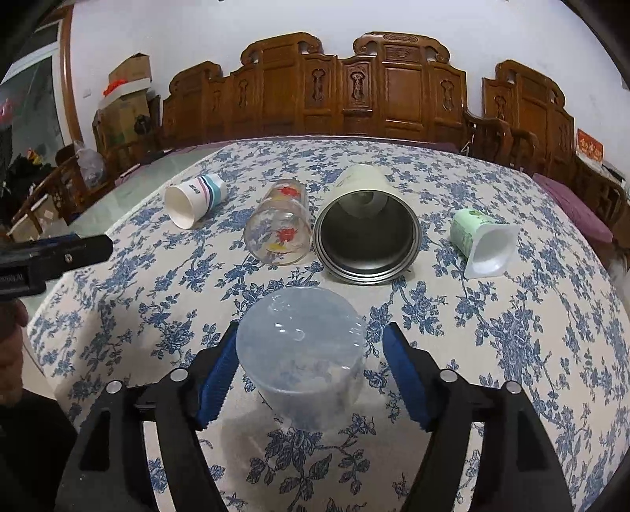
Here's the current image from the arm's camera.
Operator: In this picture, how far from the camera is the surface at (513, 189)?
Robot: Somewhere near 391 mm.
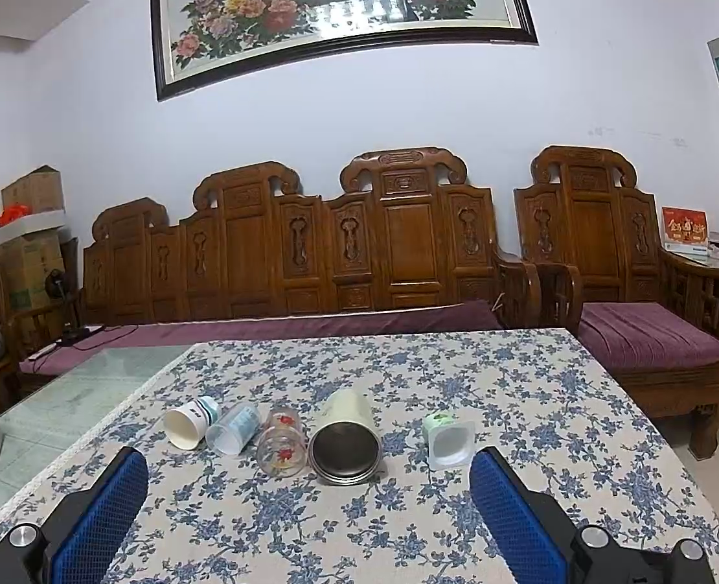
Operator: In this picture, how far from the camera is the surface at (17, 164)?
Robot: Somewhere near 1900 mm.
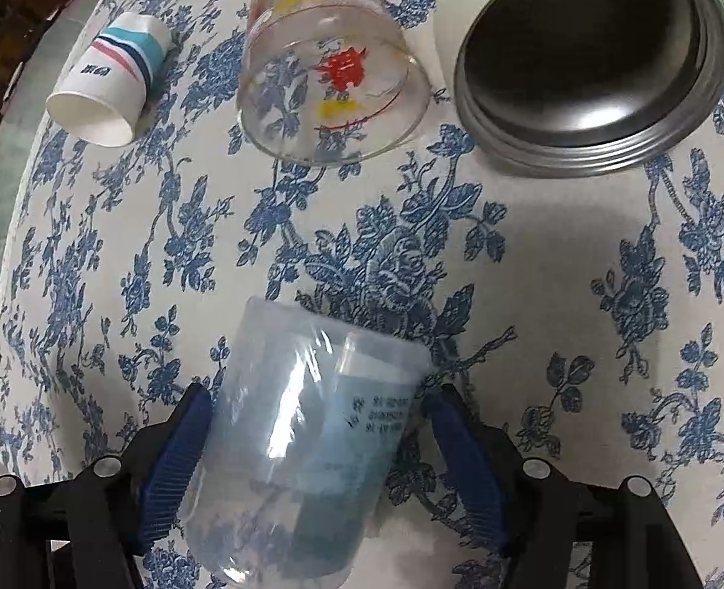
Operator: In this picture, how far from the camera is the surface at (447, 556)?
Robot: Somewhere near 114 mm.
